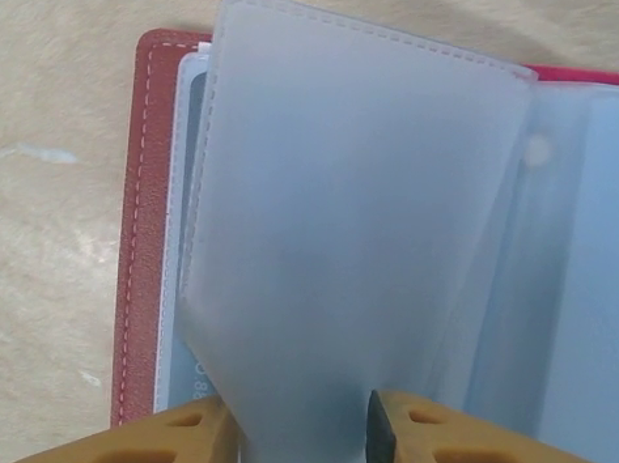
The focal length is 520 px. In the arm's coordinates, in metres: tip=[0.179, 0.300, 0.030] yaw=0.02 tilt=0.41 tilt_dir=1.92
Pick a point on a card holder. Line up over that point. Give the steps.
Card holder: pixel (134, 247)
Going straight down, the gripper lands at: (306, 416)
Error right in the picture: about -0.040 m
Error up in the picture: about 0.029 m
Picture right, in the arm's axes = (cos(yaw), sin(yaw)) = (cos(0.02), sin(0.02)) = (1.000, 0.020)
Picture up, in the arm's axes = (-sin(yaw), cos(yaw)) = (-0.020, 1.000)
Move = error right * picture right + error up * picture up = -0.040 * (1.000, 0.020) + 0.029 * (-0.020, 1.000) = (-0.041, 0.028) m
Goal = tip + move = (0.179, 0.300) + (-0.041, 0.028) = (0.138, 0.328) m
Distance to move = sqrt((-0.041)^2 + 0.028^2) = 0.050 m
Lined up already (within 0.02 m)? 0.050 >= 0.02, so no
